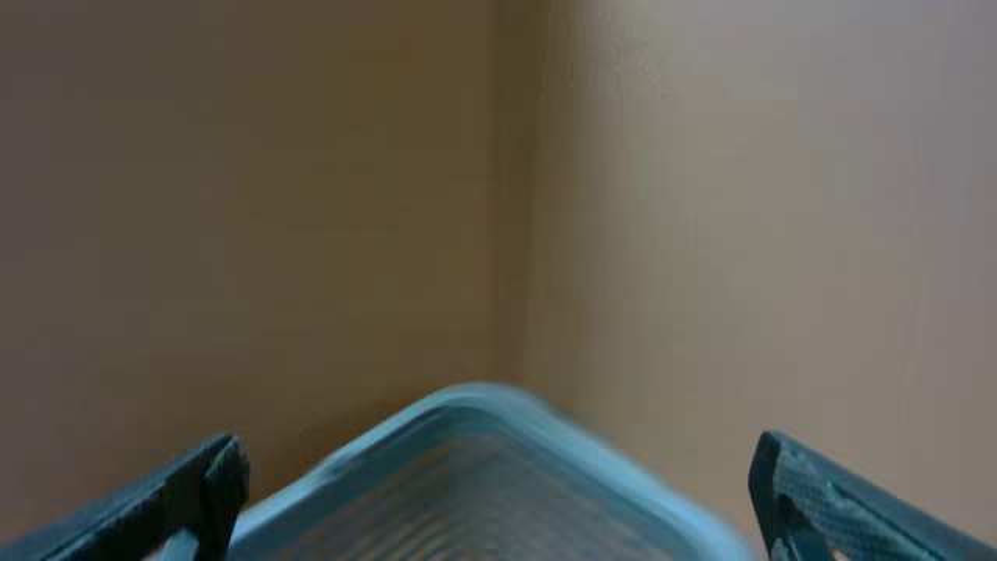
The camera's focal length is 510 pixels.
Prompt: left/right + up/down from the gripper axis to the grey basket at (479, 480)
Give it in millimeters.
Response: left by 20 millimeters, down by 323 millimeters

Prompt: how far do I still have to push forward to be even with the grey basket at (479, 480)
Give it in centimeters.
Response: 29.0 centimeters

